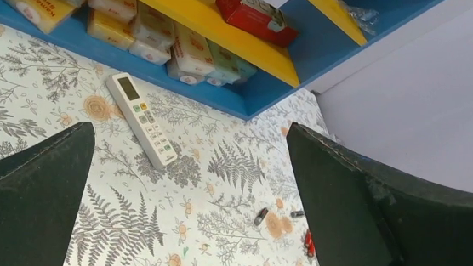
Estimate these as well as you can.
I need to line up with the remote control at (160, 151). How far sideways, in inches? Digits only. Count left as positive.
1.8
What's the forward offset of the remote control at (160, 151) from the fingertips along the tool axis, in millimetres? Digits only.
149
